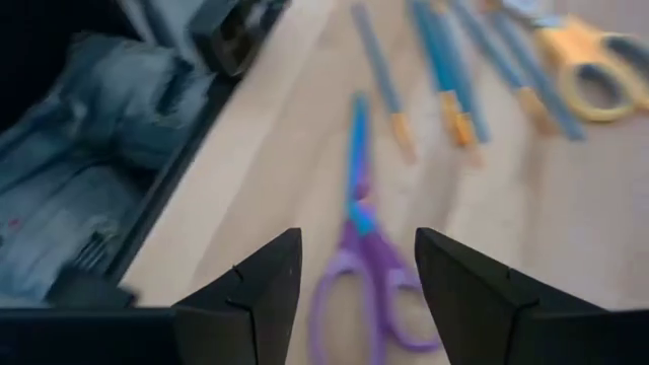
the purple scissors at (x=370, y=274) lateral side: Right
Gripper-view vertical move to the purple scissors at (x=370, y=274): Down
